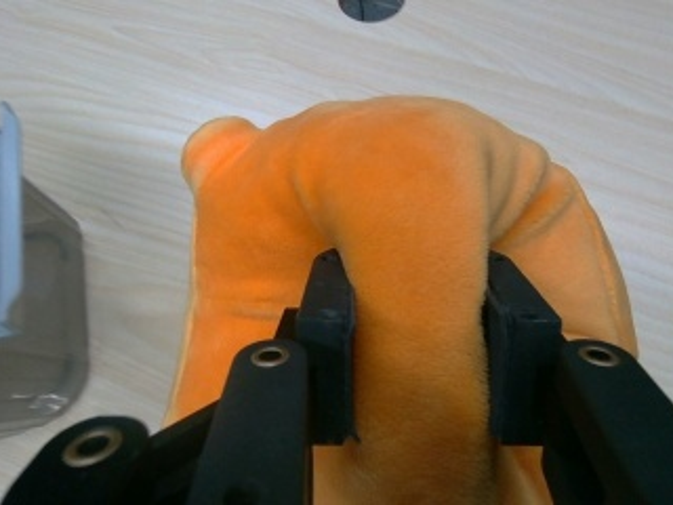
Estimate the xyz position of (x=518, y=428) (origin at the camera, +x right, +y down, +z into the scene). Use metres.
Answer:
(0.032, 0.030, 0.077)

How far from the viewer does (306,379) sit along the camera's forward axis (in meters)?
0.068

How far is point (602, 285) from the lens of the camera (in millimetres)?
115

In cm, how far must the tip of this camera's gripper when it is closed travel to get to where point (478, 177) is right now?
3.2

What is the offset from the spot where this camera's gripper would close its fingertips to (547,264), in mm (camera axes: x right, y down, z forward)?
(38, -3, 5)

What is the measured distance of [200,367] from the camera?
13.7 cm

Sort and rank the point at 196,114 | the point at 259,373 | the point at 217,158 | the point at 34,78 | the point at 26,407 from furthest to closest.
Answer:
1. the point at 34,78
2. the point at 196,114
3. the point at 26,407
4. the point at 217,158
5. the point at 259,373

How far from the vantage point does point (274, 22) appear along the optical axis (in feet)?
1.108

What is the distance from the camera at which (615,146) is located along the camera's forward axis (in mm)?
276

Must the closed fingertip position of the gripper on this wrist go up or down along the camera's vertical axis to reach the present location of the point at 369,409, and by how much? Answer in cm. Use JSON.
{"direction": "down", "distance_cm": 2.3}

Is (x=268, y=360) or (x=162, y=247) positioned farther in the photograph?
(x=162, y=247)

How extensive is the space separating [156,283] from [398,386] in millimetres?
227

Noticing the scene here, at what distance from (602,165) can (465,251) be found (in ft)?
0.792

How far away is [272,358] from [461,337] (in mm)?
34

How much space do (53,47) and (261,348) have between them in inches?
14.76

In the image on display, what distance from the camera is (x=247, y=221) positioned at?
0.138 metres

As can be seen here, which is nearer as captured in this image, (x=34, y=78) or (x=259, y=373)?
(x=259, y=373)

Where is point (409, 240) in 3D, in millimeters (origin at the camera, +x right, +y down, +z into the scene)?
(14, -2, 86)

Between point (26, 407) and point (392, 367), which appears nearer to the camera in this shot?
point (392, 367)

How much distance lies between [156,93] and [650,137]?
32.9 centimetres

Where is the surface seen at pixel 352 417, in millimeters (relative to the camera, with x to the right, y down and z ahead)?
(3, 30, 82)

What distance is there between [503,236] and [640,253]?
0.187 metres

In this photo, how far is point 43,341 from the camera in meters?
0.232

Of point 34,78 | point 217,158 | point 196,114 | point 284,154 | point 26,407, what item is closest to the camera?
point 284,154

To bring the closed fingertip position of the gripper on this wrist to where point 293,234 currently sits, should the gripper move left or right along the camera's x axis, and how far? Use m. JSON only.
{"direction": "left", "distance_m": 0.029}

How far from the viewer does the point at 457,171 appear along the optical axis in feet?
0.292

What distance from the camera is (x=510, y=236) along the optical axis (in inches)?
4.72
